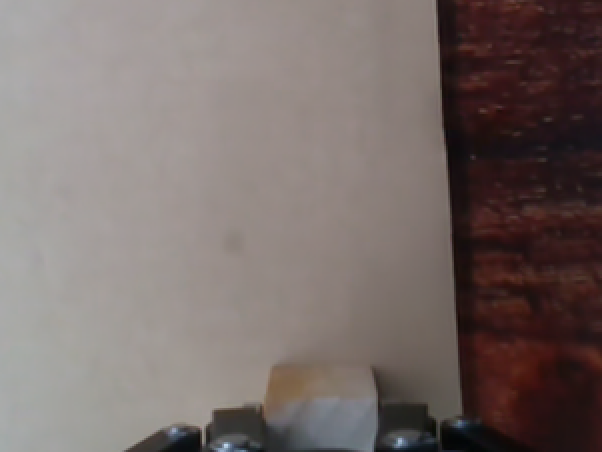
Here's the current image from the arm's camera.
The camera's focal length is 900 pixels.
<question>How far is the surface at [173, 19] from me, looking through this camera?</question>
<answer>26.3cm</answer>
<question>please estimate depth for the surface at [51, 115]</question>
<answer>26.7cm</answer>
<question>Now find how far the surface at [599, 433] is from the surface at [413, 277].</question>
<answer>7.6cm</answer>
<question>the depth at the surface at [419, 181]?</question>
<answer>26.8cm</answer>
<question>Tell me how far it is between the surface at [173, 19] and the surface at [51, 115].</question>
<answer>4.6cm</answer>
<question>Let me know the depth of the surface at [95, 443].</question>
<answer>27.8cm</answer>
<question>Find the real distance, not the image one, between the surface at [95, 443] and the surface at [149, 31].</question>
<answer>12.4cm</answer>
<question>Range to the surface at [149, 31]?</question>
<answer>26.4cm</answer>
